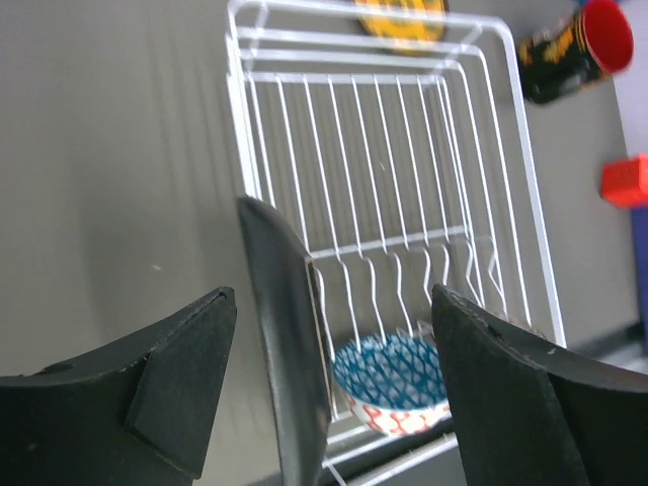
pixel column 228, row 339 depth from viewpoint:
140 mm
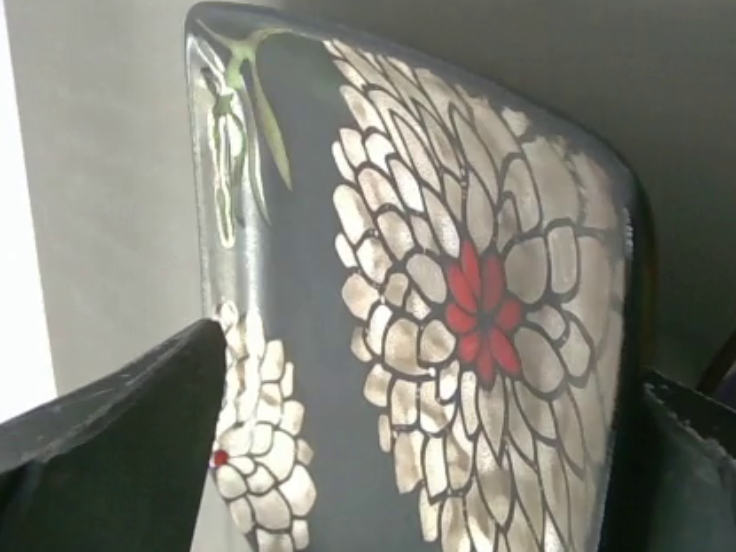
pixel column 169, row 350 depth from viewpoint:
122 mm
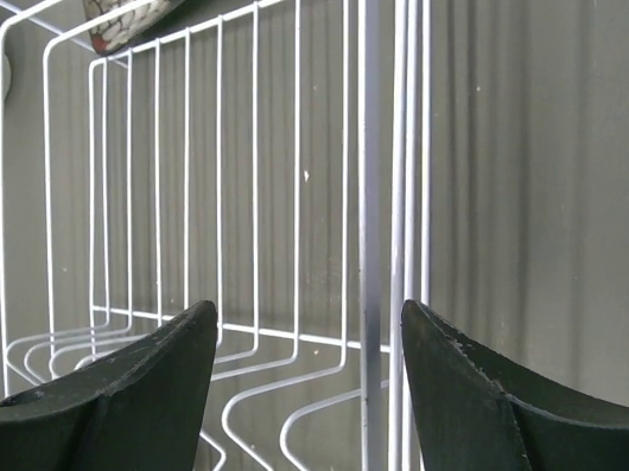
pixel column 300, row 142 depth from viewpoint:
284 mm
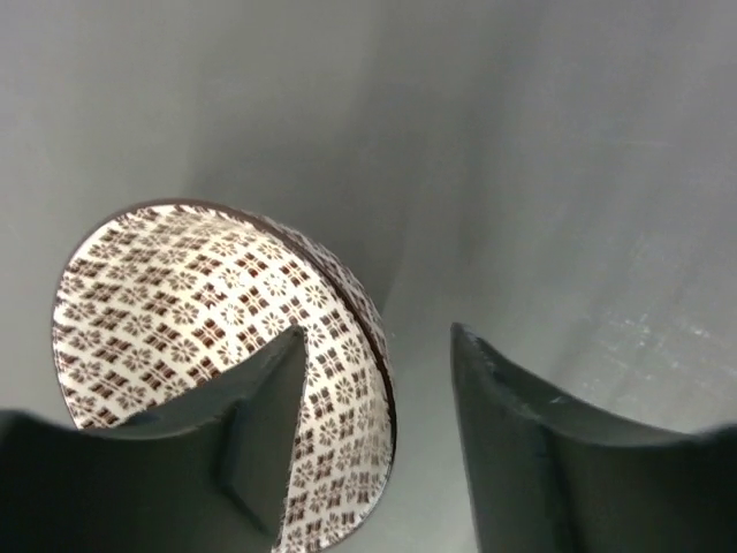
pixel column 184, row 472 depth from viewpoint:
60 mm
